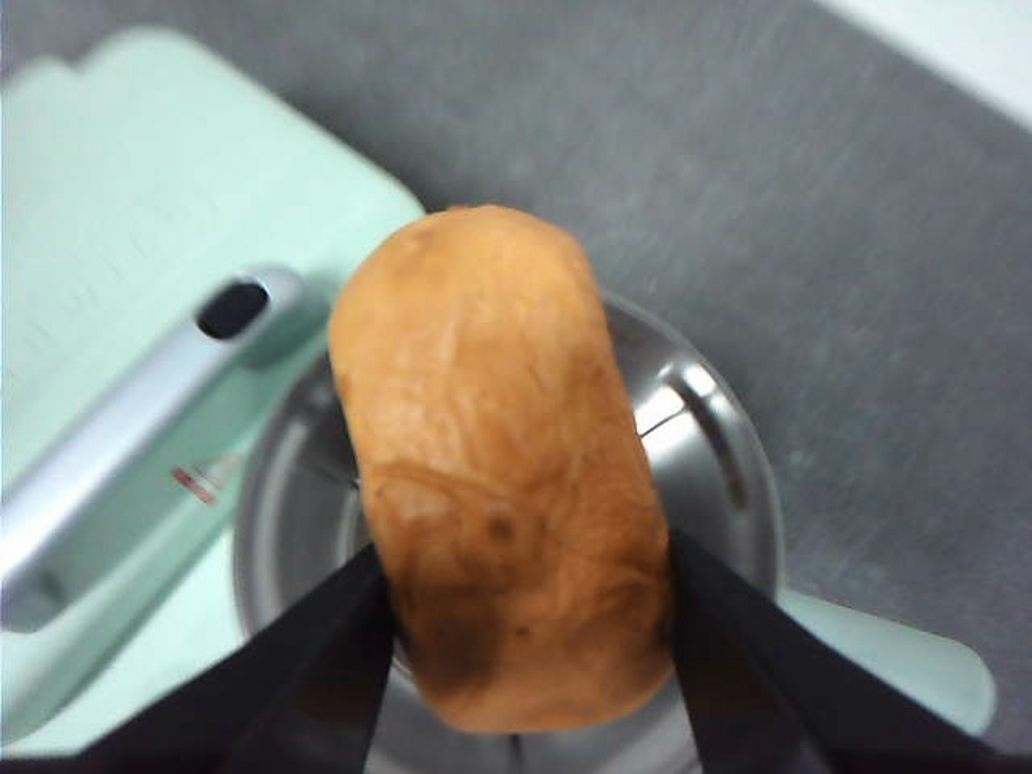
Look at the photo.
What is the depth value of the potato located at [499, 466]? Tell me briefly. -> The potato located at [499, 466] is at a depth of 10.8 cm.
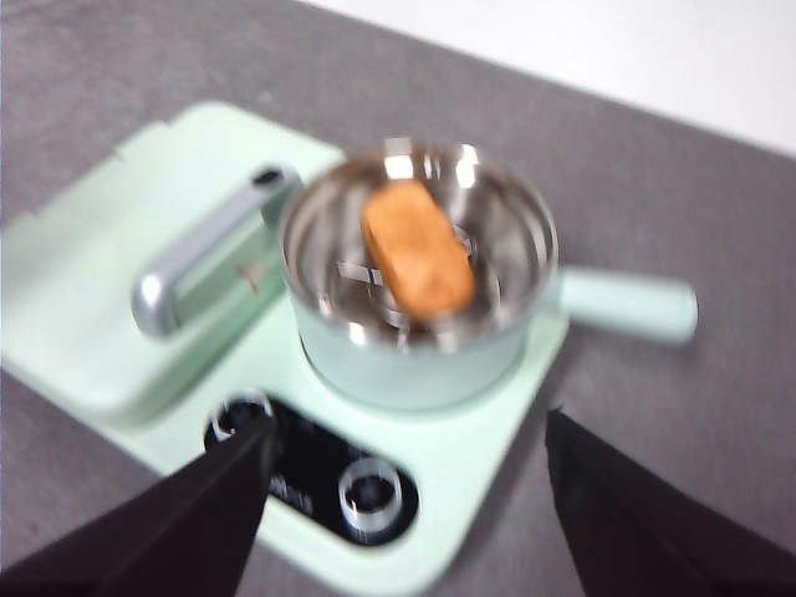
What is the depth value of the potatoes located at [418, 248]? Tell me briefly. -> The potatoes located at [418, 248] is at a depth of 32.0 cm.
